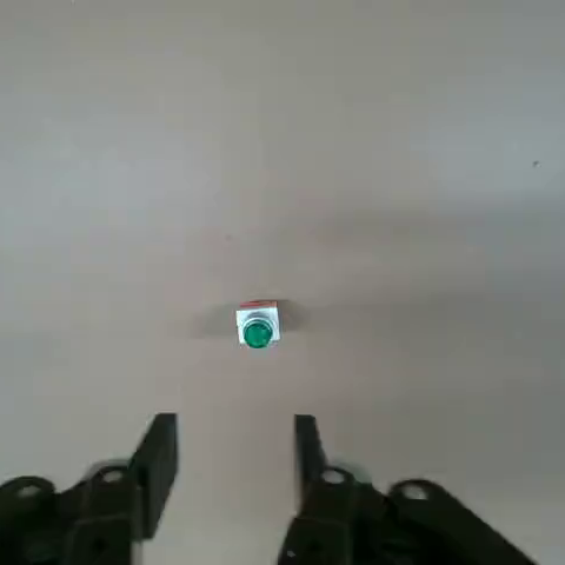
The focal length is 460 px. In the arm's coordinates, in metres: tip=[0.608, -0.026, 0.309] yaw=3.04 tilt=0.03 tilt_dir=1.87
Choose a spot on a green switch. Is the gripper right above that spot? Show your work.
Green switch: pixel (259, 326)
Where the gripper would land: (254, 294)
Gap right in the picture ≈ 0.005 m
Gap up in the picture ≈ -0.017 m
Picture right, in the arm's axes = (cos(yaw), sin(yaw)) = (cos(3.04), sin(3.04)) = (-0.995, 0.101)
Picture up, in the arm's axes = (-sin(yaw), cos(yaw)) = (-0.101, -0.995)
Move = gap right * picture right + gap up * picture up = 0.005 * (-0.995, 0.101) + (-0.017) * (-0.101, -0.995) = (-0.003, 0.017) m
New position = tip + move = (0.608, -0.026) + (-0.003, 0.017) = (0.605, -0.009) m
Distance to move = sqrt((-0.003)^2 + 0.017^2) = 0.017 m
Lined up (within 0.02 m)? 0.017 < 0.02, so yes
